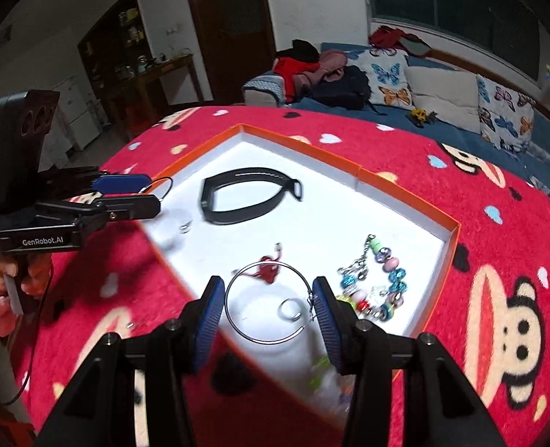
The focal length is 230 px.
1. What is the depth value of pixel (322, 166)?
9.5in.
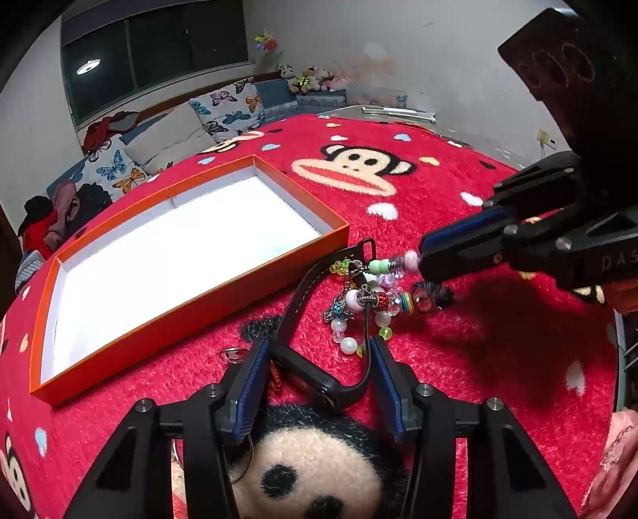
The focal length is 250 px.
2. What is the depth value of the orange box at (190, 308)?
5.0in.
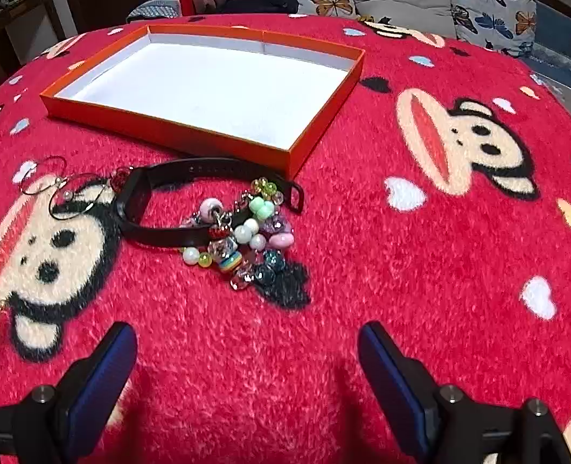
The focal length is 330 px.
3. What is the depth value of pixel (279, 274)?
7.1in.
